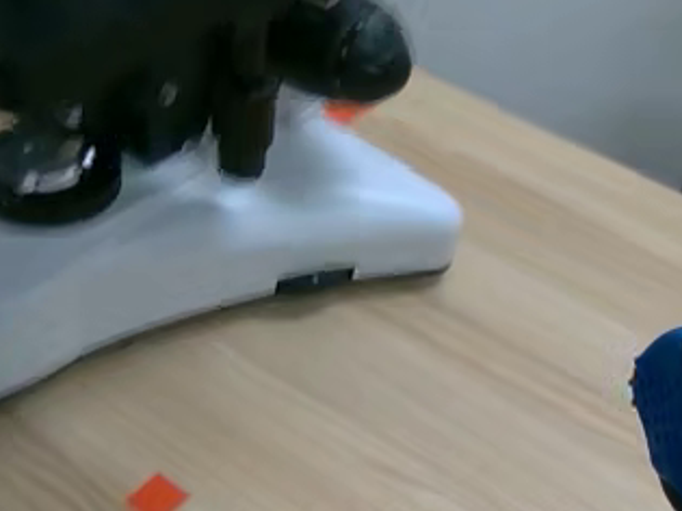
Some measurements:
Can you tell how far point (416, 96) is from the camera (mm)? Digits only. 635
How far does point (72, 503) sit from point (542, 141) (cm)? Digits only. 41.4
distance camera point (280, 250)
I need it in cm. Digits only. 42.2
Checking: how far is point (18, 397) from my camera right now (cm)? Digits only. 38.3
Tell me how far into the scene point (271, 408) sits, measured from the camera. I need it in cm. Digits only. 39.9
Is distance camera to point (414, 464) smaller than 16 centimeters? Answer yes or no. No
